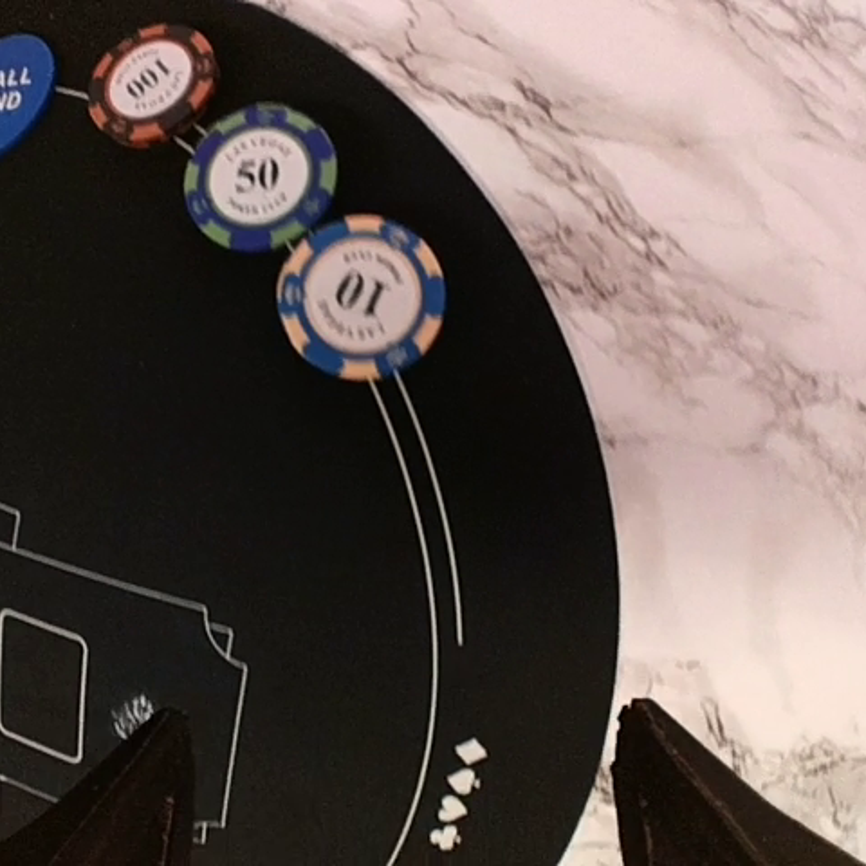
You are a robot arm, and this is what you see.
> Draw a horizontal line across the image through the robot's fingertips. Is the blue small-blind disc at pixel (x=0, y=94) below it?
No.
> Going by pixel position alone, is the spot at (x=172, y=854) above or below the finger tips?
The spot at (x=172, y=854) appears below the finger tips in the photo.
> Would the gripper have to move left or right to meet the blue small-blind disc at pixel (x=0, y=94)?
The answer is left.
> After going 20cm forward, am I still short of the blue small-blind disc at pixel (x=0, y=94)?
no
